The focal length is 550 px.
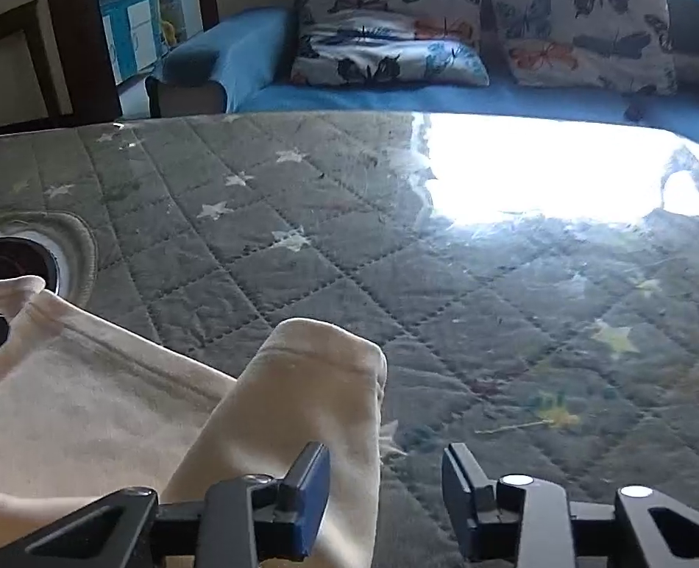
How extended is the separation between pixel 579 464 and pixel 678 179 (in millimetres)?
302

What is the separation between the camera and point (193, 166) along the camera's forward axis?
0.448 meters

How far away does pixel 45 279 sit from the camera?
13.39 inches

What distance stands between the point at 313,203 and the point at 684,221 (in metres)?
0.269

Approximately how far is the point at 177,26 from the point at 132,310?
423.3 cm

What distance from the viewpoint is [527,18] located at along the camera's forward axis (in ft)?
5.192

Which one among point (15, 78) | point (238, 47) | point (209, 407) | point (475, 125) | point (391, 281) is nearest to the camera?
point (209, 407)

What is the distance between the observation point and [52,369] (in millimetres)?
262

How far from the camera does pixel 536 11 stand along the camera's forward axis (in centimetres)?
156.3

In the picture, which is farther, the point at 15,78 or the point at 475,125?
the point at 15,78

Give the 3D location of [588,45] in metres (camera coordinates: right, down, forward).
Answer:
(0.759, -0.789, 1.545)

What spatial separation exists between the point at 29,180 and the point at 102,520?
512mm

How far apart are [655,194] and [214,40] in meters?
1.354

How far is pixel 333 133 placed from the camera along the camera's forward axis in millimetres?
477

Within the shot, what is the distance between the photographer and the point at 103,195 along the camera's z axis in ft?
1.408

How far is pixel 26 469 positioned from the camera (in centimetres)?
21.0

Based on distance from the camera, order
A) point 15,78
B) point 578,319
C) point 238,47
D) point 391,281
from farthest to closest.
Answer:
point 15,78, point 238,47, point 391,281, point 578,319

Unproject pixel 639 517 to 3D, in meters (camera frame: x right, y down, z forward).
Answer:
(0.047, 0.037, 0.074)

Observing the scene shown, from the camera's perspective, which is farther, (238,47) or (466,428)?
(238,47)

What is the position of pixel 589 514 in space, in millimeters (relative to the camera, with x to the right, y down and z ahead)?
(42, 40, 84)

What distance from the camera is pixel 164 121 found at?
55.5cm

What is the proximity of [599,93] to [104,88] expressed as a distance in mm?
2272

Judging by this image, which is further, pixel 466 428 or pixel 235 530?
pixel 466 428
